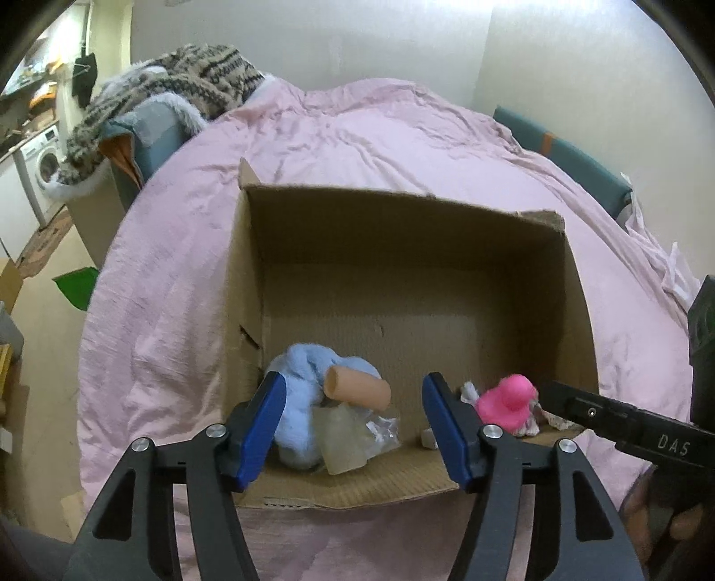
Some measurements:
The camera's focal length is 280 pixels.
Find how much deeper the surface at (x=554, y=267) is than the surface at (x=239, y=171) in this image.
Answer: Around 62 mm
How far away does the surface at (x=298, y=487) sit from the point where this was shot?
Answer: Around 130 mm
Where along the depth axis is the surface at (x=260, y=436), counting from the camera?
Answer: Around 84 mm
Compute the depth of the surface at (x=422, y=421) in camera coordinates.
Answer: Around 222 mm
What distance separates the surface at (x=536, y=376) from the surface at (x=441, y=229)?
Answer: Around 187 mm
